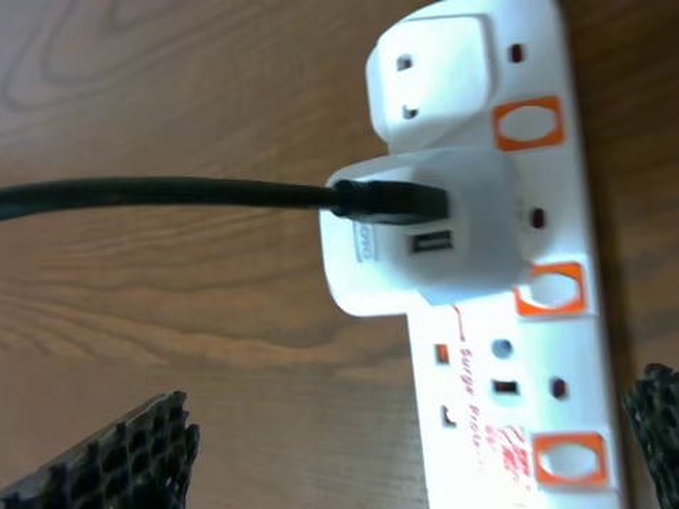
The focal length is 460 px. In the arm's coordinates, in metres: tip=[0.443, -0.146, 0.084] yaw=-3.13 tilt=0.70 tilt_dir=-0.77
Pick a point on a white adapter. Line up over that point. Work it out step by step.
White adapter: pixel (490, 283)
Going straight down, the gripper lands at: (495, 364)
Error right in the picture: about 0.007 m
Error up in the picture: about 0.027 m
Picture right, in the arm's axes = (cos(yaw), sin(yaw)) = (cos(-3.13), sin(-3.13)) = (-1.000, -0.012)
Picture up, in the arm's axes = (-sin(yaw), cos(yaw)) = (0.012, -1.000)
Move = error right * picture right + error up * picture up = 0.007 * (-1.000, -0.012) + 0.027 * (0.012, -1.000) = (-0.007, -0.027) m
Goal = tip + move = (0.443, -0.146) + (-0.007, -0.027) = (0.436, -0.173) m
Distance to move = sqrt((-0.007)^2 + (-0.027)^2) = 0.028 m
Already lined up (within 0.02 m)? 0.028 >= 0.02, so no
